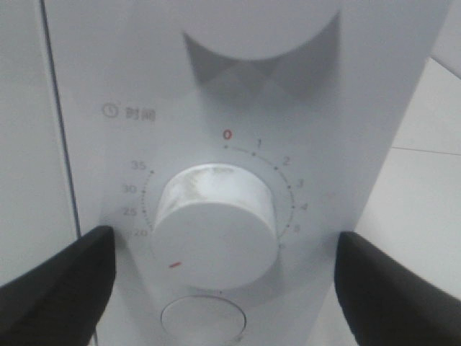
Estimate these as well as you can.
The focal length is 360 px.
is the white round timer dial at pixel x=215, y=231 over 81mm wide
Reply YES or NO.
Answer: NO
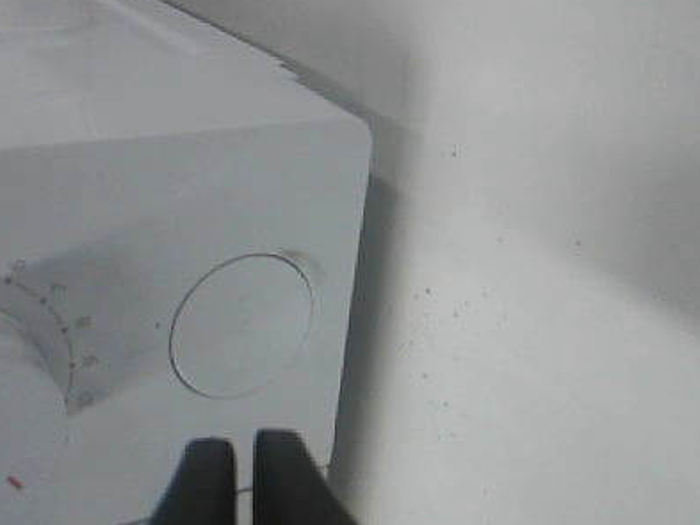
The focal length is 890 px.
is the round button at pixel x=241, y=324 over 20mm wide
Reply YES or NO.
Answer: YES
